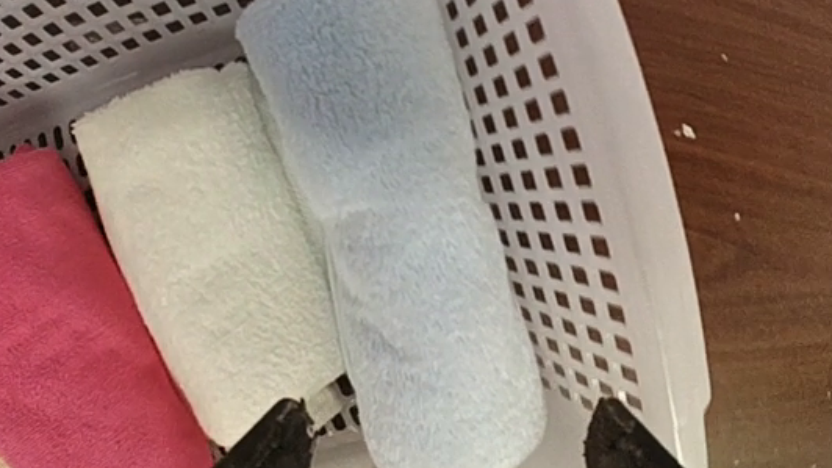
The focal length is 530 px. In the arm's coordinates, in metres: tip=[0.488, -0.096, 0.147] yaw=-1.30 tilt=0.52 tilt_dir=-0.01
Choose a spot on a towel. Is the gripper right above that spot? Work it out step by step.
Towel: pixel (351, 58)
Going straight down, the gripper lands at: (416, 349)
Error right in the picture ~ -0.019 m
Error up in the picture ~ 0.084 m
Picture right, in the arm's axes = (cos(yaw), sin(yaw)) = (cos(-1.30), sin(-1.30)) = (0.267, -0.964)
Picture up, in the arm's axes = (-sin(yaw), cos(yaw)) = (0.964, 0.267)
Move = error right * picture right + error up * picture up = -0.019 * (0.267, -0.964) + 0.084 * (0.964, 0.267) = (0.076, 0.041) m
Target = tip + move = (0.488, -0.096) + (0.076, 0.041) = (0.564, -0.055) m
Length of the move = sqrt(0.076**2 + 0.041**2) = 0.086 m
Lined up (within 0.02 m)? 0.086 >= 0.02, so no
